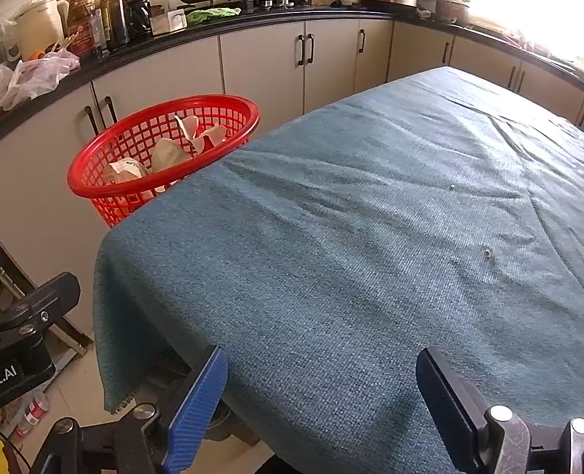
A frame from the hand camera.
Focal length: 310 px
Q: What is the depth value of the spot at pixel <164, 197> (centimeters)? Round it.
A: The depth is 20 centimeters.
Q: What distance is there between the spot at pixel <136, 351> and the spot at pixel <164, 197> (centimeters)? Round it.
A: Around 13 centimeters, point to point.
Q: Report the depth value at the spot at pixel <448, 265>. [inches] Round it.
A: Roughly 6 inches from the viewpoint.
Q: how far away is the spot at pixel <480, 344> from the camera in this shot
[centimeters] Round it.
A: Estimated at 12 centimeters.
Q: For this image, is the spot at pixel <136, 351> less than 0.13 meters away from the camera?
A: No
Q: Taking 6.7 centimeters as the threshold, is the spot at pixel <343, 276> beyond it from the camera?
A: Yes
